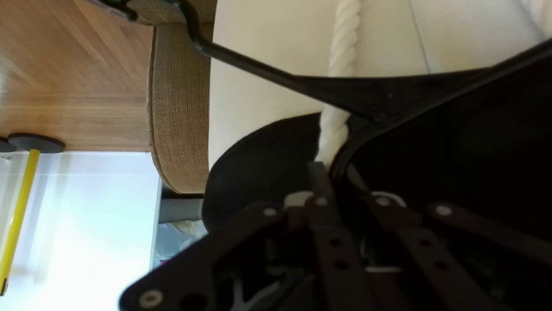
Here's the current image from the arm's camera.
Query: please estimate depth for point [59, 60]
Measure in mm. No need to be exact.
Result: 1586
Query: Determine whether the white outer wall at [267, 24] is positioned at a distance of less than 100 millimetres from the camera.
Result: no
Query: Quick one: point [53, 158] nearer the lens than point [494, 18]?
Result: no
